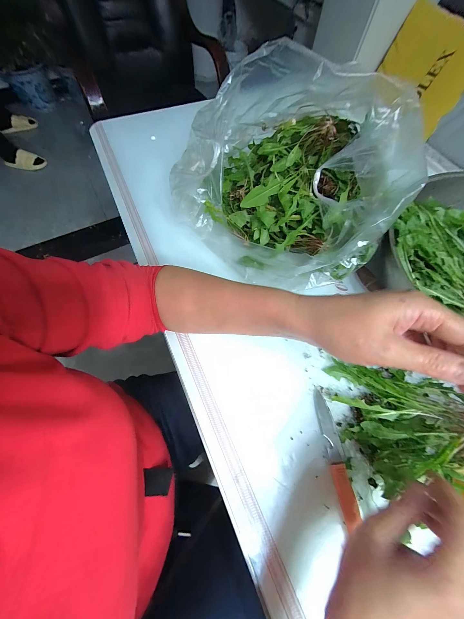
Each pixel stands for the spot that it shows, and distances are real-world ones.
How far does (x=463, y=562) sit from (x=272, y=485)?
6.64 inches

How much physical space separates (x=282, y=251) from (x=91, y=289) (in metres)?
0.276

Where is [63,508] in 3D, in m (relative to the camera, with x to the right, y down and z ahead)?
(-0.123, 0.145, 0.162)

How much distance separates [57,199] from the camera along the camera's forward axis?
1.729 metres

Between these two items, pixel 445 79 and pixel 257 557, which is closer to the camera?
pixel 257 557

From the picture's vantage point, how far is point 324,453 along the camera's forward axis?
0.942 feet

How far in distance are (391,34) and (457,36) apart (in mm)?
421

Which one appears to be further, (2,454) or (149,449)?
(149,449)

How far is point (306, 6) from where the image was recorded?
1.220 meters

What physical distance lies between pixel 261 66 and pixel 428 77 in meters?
1.346

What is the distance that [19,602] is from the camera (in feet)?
0.421

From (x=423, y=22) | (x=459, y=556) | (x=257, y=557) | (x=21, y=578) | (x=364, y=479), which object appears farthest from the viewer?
(x=423, y=22)

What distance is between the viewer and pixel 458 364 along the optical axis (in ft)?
0.494

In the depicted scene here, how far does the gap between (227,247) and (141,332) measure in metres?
0.212

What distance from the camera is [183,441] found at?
42.5cm

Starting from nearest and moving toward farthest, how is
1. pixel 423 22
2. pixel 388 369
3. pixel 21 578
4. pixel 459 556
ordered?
pixel 21 578 → pixel 459 556 → pixel 388 369 → pixel 423 22

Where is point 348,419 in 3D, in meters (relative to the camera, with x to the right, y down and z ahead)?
(0.161, 0.152, 0.307)

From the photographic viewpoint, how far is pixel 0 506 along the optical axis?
0.447 ft

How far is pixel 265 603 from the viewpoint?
0.773ft

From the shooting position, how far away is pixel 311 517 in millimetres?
262

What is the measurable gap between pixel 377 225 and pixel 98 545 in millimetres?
421

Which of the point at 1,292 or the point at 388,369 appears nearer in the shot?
the point at 1,292

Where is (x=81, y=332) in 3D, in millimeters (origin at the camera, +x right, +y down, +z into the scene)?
(-147, 23, 218)
